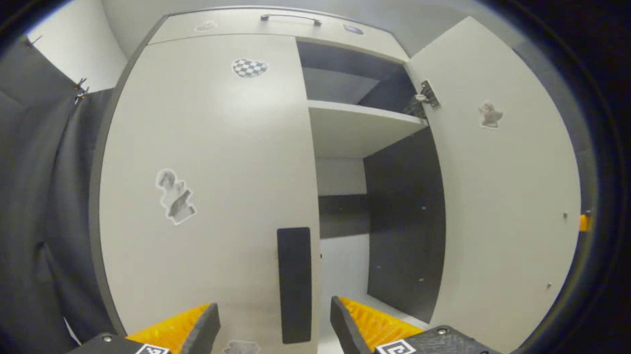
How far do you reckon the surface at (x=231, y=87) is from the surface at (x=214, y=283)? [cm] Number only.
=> 13.7
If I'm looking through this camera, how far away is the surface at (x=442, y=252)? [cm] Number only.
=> 17.2
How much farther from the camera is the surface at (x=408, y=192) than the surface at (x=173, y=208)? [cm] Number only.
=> 13.1
